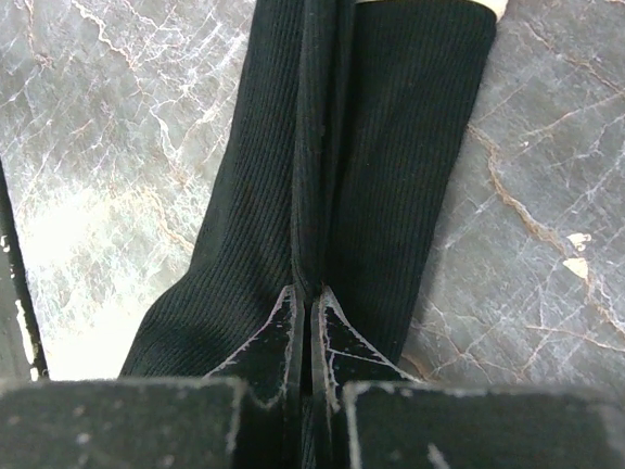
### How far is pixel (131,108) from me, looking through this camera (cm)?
Looks like 20.2 centimeters.

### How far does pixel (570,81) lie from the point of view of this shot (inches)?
5.3 inches or so.

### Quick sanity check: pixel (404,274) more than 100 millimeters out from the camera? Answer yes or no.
Yes.

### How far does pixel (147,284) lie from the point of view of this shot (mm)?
Roughly 188 millimeters from the viewpoint.

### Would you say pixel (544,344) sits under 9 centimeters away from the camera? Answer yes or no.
No.

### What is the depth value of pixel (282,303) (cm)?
The camera is 12.6 centimeters from pixel (282,303).

